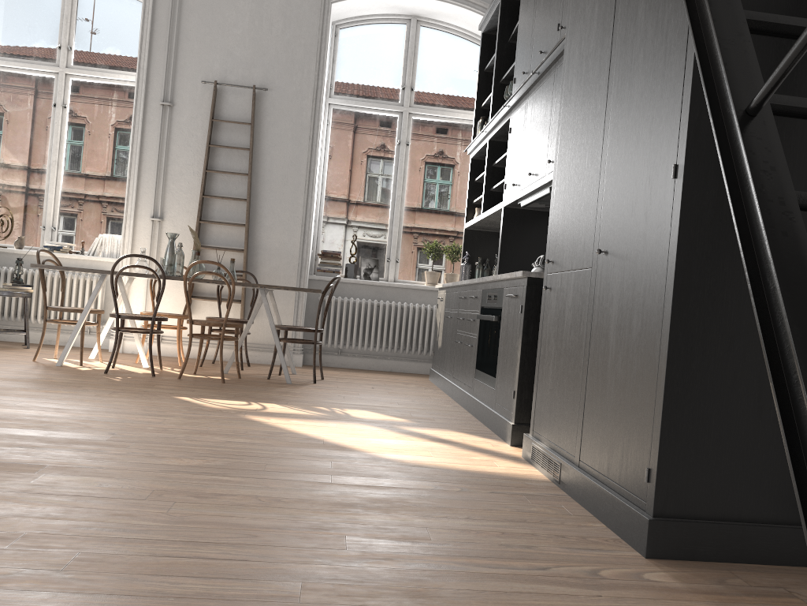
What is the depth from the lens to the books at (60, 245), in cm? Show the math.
Edge pixels: (43, 245), (74, 245)
True span across the line of sight ≈ 31.8 cm
Apparent span = 74 - 43 = 31 px
Focal length ≈ 700 px
Distance = focal length × true span / apparent span = 700 × 31.8 / 31 = 718.1 cm
